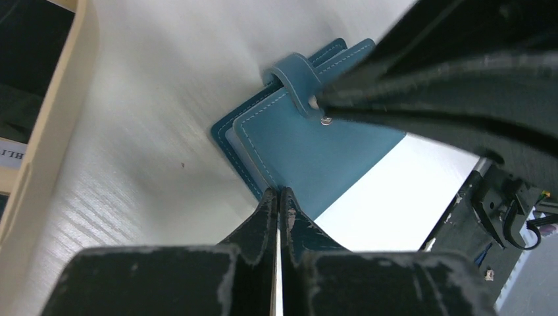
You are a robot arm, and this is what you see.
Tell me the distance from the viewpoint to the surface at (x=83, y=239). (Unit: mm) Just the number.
126

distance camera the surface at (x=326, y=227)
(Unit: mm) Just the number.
184

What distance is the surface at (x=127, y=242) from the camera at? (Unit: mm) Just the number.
134

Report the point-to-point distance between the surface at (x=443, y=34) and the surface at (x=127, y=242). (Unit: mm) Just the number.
159

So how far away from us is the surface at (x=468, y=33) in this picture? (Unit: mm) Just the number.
96

